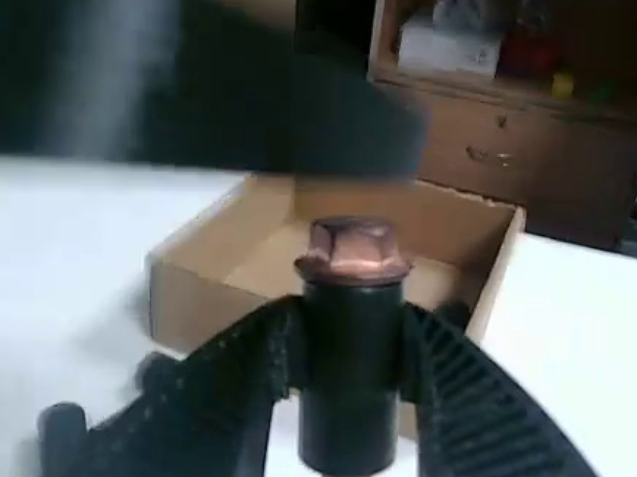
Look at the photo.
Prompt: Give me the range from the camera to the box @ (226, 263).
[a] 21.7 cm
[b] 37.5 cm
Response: [b] 37.5 cm

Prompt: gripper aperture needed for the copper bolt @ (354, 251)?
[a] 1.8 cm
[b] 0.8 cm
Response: [a] 1.8 cm

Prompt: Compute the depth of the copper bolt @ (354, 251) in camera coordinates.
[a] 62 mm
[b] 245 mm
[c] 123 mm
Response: [c] 123 mm

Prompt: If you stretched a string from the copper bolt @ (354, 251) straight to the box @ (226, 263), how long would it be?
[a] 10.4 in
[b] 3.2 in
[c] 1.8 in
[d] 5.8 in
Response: [a] 10.4 in

